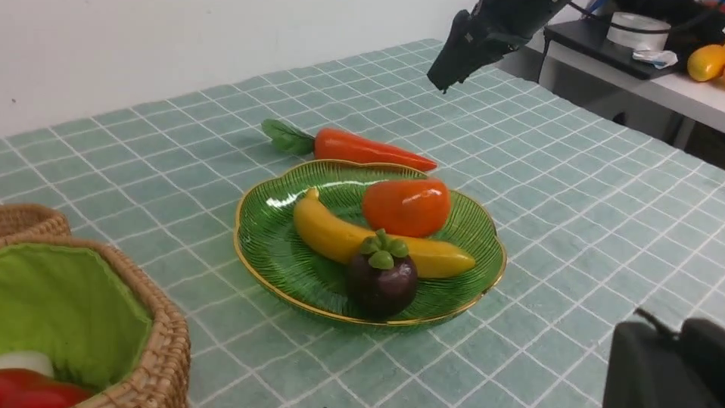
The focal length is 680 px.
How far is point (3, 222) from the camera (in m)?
0.546
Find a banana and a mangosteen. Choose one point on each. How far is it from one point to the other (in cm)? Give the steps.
Banana: at (331, 235), depth ≈ 60.5 cm
Mangosteen: at (381, 271), depth ≈ 54.5 cm
Offset in the image plane ≈ 5.3 cm
Depth offset = 60.5 - 54.5 = 6.0 cm
Distance = sqrt(offset in the image plane^2 + depth offset^2) = sqrt(5.3^2 + 6.0^2) = 8.0 cm
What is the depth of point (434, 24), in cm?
119.3
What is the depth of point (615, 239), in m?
0.748
